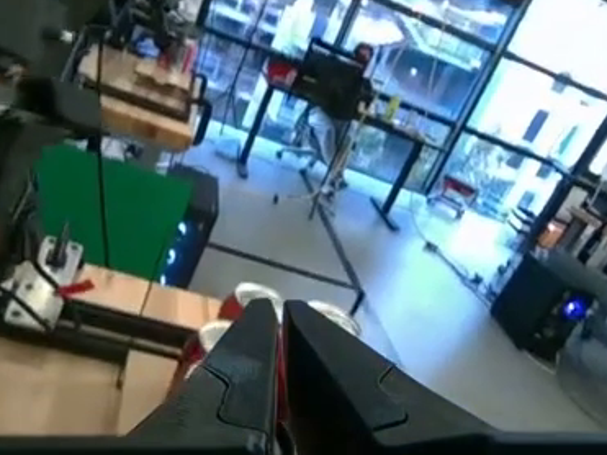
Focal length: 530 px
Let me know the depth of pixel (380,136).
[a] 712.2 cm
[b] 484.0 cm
[b]
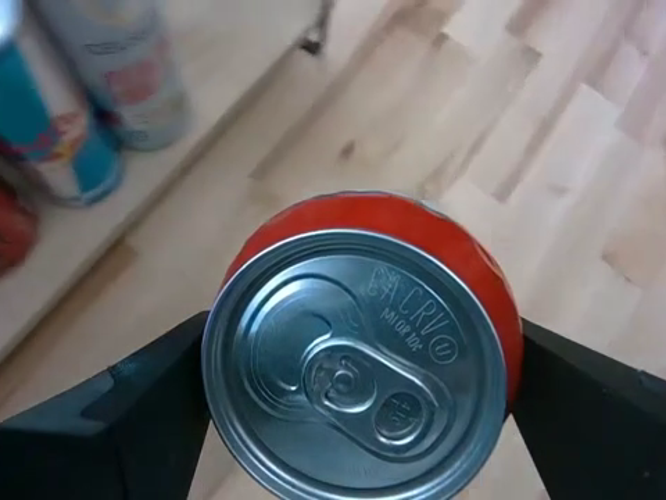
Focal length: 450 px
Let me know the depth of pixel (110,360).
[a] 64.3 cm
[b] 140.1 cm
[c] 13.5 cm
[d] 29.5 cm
[d]
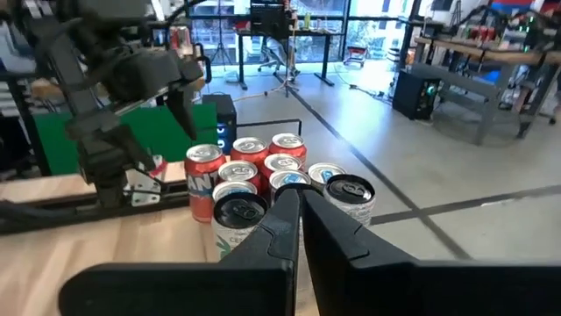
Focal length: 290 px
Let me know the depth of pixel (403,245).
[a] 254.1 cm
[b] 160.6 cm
[b]
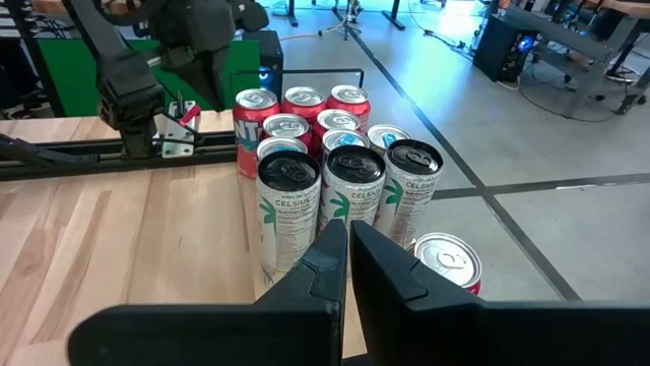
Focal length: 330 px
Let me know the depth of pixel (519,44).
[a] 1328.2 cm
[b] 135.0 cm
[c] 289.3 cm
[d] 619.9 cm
[c]
